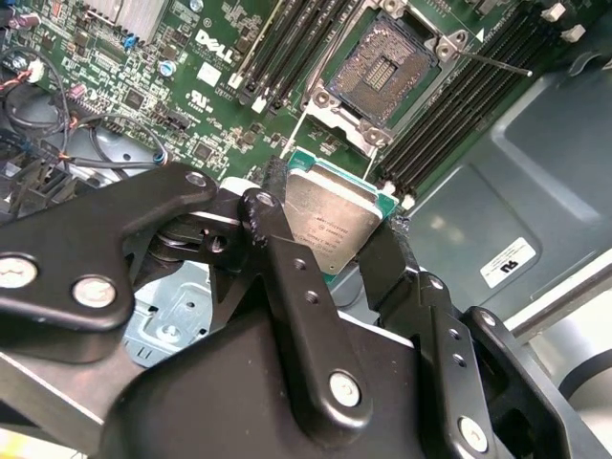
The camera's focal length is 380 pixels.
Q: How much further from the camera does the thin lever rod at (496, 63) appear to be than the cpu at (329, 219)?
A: 6.5 cm.
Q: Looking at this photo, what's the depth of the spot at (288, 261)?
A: 8.6 cm.
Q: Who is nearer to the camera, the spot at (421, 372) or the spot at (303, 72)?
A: The spot at (421, 372).
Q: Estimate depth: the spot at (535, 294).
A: 18.3 cm.
